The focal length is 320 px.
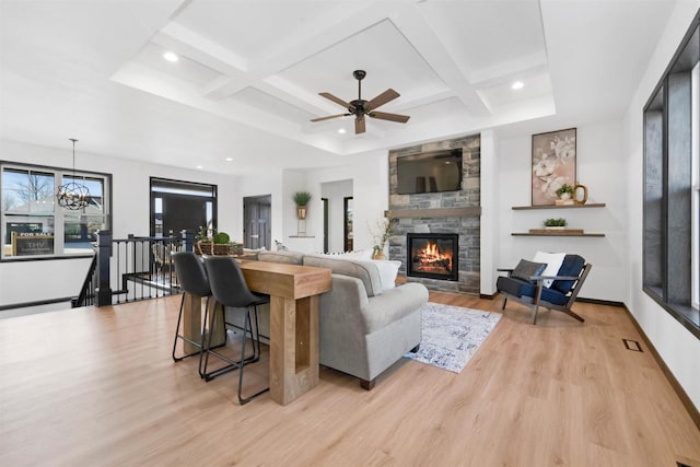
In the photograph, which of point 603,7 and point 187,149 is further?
point 187,149

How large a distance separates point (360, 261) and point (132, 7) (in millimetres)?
2484

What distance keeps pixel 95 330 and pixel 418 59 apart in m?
4.62

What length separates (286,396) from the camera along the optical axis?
82.7 inches

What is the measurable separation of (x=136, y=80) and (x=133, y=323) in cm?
277

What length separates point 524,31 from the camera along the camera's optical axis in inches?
120

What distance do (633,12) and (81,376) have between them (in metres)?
4.93

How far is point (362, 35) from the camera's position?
308 cm

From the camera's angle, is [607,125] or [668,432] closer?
[668,432]

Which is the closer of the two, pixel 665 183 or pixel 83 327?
pixel 665 183

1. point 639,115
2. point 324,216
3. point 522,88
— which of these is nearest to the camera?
point 639,115

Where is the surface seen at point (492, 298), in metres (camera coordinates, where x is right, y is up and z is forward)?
(2.29, -1.03, 5.15)

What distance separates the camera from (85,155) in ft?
21.4

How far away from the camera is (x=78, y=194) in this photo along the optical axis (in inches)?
252

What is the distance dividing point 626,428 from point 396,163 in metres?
5.05

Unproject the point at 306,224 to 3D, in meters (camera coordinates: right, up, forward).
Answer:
(-1.15, 0.23, 8.53)

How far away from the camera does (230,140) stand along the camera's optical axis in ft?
18.4

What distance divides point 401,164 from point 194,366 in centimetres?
479

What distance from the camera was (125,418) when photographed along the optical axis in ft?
6.38

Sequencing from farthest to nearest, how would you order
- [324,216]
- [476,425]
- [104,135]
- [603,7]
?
1. [324,216]
2. [104,135]
3. [603,7]
4. [476,425]

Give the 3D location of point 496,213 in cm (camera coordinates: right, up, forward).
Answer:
(241, 32, 530)

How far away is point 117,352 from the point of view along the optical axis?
2.93 meters

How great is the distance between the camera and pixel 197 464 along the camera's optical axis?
5.16 feet
